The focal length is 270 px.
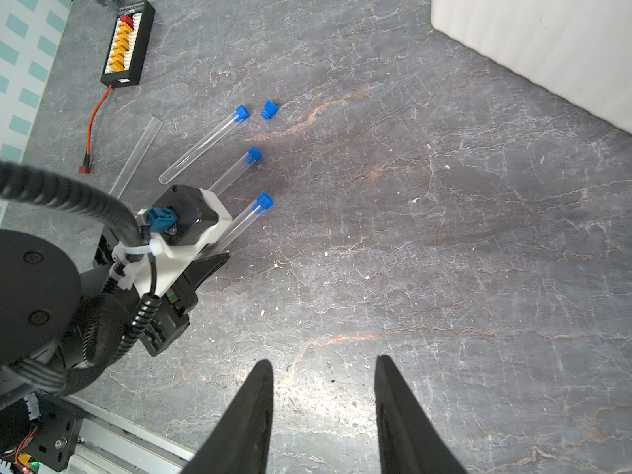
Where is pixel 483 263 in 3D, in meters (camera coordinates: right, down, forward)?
(0.167, 0.024, 0.262)

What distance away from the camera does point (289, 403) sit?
0.296 m

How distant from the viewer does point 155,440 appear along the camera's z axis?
1.110ft

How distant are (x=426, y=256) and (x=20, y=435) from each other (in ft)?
1.901

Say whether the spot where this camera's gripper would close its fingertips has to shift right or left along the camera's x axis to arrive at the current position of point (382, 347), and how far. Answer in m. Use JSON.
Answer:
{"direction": "right", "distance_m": 0.067}

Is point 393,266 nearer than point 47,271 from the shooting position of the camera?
No

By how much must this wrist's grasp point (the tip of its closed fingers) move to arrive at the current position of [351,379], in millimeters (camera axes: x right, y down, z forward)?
(35, 91, 184)

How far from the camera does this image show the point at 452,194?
0.280 m

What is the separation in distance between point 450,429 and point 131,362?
39.3cm

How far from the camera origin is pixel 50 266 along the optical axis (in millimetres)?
142

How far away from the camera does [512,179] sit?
0.871 feet

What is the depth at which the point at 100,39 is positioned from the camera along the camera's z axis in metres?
0.517

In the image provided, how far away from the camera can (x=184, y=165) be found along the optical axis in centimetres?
39.8

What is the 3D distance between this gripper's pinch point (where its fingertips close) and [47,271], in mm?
152

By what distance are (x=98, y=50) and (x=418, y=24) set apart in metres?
0.587

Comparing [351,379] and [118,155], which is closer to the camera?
[351,379]

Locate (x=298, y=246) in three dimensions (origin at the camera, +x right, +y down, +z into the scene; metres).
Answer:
(-0.021, 0.010, 0.322)

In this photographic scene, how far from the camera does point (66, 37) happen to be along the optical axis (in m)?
0.552

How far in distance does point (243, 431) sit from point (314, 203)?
0.883 ft

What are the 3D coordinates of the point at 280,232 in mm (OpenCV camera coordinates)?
(-44, -6, 333)

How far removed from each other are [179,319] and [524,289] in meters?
0.317

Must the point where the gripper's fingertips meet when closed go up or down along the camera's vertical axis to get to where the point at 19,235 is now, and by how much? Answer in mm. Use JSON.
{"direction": "up", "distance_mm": 49}

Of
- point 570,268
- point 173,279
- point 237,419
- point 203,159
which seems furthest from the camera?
point 203,159

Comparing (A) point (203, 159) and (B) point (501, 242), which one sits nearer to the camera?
(B) point (501, 242)

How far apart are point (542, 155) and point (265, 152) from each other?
1.030 feet

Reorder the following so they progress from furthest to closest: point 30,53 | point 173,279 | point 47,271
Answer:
1. point 30,53
2. point 173,279
3. point 47,271

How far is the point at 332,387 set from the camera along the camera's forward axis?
11.24 inches
